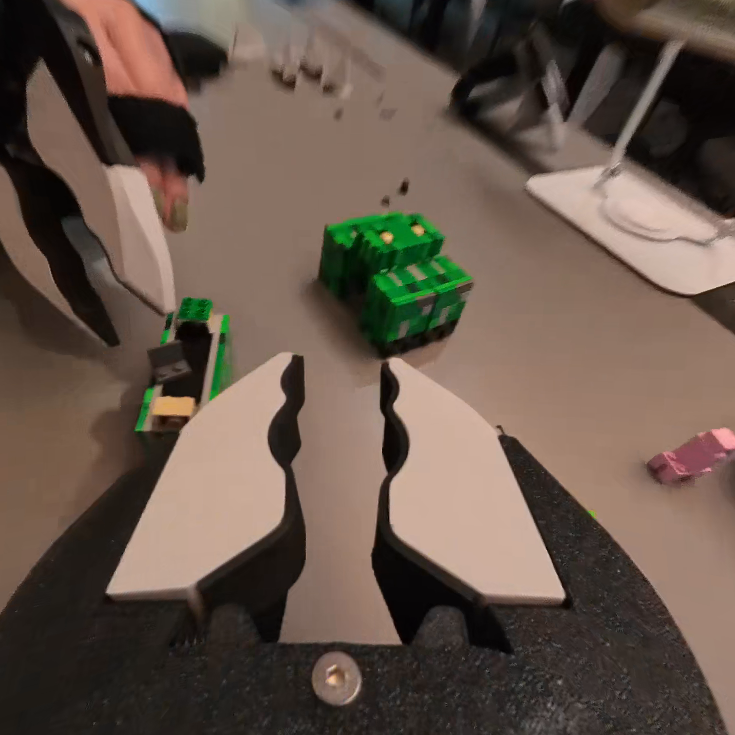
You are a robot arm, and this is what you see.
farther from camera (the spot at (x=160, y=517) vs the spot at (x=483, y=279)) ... the spot at (x=483, y=279)
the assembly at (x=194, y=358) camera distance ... 0.21 meters
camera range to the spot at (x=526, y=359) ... 0.32 meters
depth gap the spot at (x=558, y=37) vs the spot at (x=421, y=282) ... 1.79 meters
